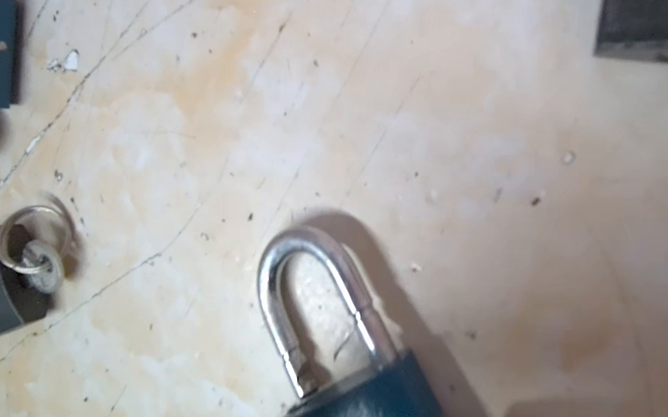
Question: Give me the direct distance from the spot at x=128, y=39 to the key near x=36, y=256. Report lengths in mm. Return JSON.
Answer: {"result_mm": 72}

Question: Give the depth of the spot at x=472, y=118 relative to the camera. Report lengths in mm. Return JSON.
Answer: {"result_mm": 92}

Question: Work out how far the spot at x=52, y=230 is from the camera's viewpoint. Report lengths in mm. Return JSON.
Answer: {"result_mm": 159}

